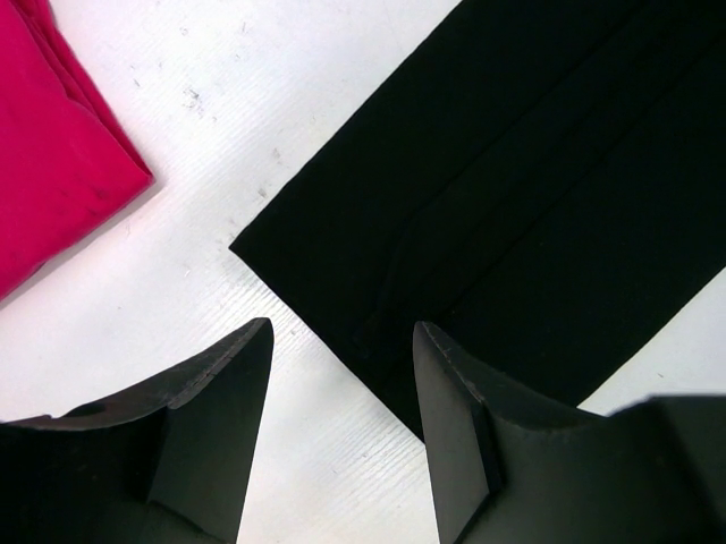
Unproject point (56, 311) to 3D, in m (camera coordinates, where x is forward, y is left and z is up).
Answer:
(0.321, 0.221, -0.023)

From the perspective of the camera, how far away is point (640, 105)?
30.1 cm

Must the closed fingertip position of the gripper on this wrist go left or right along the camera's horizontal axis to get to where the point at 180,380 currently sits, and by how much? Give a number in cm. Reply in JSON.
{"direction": "left", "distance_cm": 3.1}

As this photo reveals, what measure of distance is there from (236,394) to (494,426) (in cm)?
6.7

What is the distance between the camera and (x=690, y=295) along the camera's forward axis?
0.301m

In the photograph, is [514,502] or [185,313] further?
[185,313]

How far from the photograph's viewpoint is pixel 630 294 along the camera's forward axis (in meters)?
0.302

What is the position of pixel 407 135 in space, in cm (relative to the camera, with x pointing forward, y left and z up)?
(30.7, -3.4, 10.0)

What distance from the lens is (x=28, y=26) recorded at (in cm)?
29.7

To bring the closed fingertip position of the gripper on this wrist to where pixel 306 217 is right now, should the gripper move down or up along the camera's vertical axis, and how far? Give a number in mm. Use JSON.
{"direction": "up", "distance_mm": 60}

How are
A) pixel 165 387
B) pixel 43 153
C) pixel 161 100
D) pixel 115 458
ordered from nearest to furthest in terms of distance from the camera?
pixel 115 458, pixel 165 387, pixel 43 153, pixel 161 100

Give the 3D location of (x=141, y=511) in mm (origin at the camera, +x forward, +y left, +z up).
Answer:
(65, 32, -35)

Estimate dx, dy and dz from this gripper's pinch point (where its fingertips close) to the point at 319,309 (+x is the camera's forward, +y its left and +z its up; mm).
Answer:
(161, 22, -5)

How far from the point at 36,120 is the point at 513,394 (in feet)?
1.114

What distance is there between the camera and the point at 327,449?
1.033 feet

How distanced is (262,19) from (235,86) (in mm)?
52

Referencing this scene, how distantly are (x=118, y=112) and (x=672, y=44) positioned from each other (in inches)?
15.40

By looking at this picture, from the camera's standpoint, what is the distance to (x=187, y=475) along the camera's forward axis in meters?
0.080

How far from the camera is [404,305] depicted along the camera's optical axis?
1.008 ft

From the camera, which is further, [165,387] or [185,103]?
[185,103]

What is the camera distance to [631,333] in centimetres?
30.2

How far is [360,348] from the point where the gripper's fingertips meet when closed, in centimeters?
16.3

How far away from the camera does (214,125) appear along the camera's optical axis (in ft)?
1.036

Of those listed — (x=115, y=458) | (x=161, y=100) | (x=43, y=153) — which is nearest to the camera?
(x=115, y=458)

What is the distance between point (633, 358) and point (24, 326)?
1.438 feet

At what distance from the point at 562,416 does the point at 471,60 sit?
297mm

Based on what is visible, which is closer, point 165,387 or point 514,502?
point 514,502
